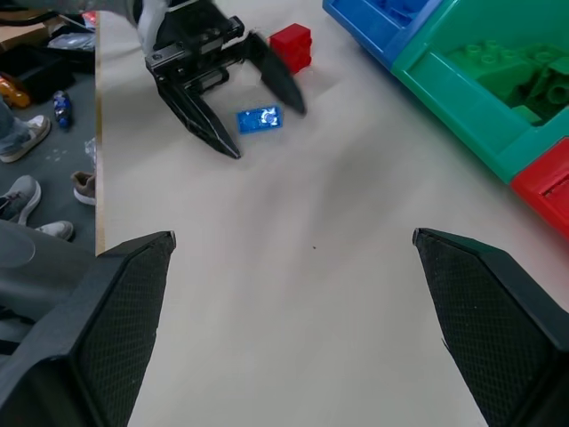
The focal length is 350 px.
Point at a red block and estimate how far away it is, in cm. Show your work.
Location: (291, 42)
Edges: (284, 29), (307, 65)
Apparent span = √((307 - 284)² + (65 - 29)²) = 43 px
Real span ≈ 3.6 cm
Depth = focal length × real span / apparent span = 350 × 3.6 / 43 = 29.3 cm
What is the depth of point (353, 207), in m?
0.22
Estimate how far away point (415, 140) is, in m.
0.25
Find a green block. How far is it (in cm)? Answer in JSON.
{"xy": [473, 97], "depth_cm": 20.6}
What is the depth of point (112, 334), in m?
0.06
